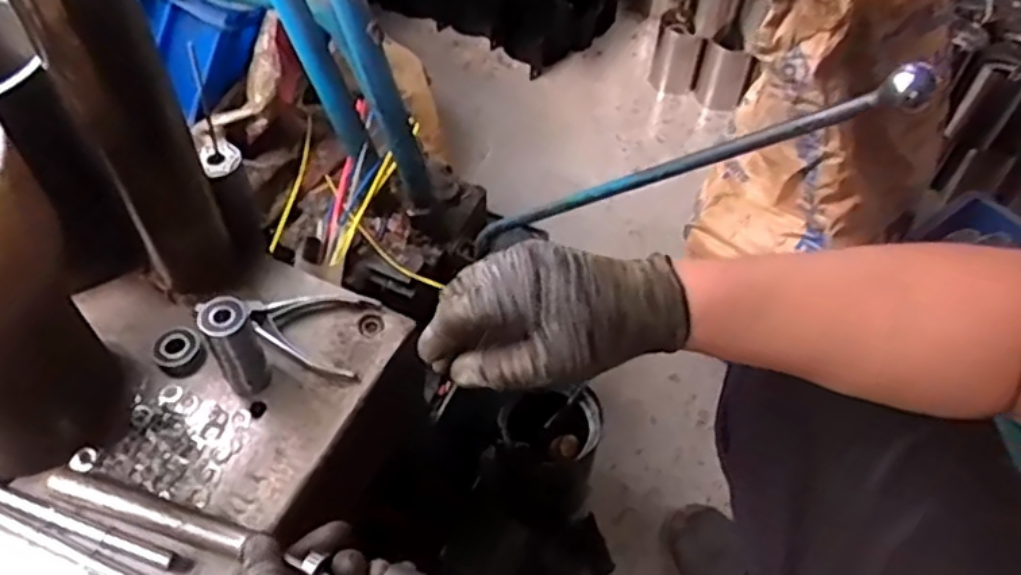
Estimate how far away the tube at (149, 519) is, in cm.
49.8
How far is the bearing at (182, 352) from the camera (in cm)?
57.9
